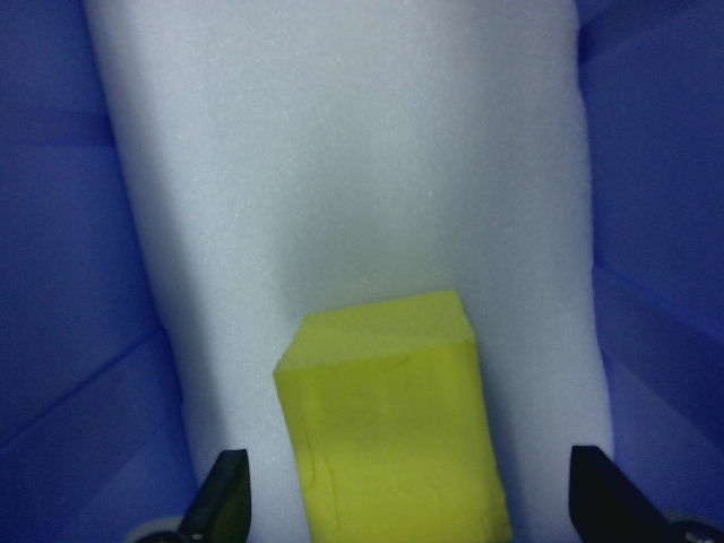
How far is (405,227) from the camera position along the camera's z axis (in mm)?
190

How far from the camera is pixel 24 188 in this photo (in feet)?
0.496

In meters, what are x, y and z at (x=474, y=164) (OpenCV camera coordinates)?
(0.038, -0.038, 0.184)

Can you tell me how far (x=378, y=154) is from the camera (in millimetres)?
185

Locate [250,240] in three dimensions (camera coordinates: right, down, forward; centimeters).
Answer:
(-4.3, -1.2, 19.5)

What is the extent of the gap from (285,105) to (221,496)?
0.127 meters

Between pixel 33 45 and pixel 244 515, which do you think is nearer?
pixel 244 515

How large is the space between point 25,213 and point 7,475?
7.2 centimetres

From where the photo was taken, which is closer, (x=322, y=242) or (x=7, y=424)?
(x=7, y=424)

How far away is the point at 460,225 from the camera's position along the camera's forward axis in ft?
0.619

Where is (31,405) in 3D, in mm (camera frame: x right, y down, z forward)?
(-93, 37, 145)

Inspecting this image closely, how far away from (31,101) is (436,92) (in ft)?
0.417

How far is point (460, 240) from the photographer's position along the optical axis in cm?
19.0

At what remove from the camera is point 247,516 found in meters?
0.138

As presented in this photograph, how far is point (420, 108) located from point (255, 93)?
0.058m

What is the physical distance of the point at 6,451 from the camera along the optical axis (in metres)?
0.135

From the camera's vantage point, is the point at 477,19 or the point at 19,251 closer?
the point at 19,251

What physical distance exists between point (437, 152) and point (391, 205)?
24 millimetres

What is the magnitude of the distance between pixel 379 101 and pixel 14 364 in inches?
5.39

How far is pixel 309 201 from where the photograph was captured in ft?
0.625

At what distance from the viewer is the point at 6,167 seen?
14.5cm
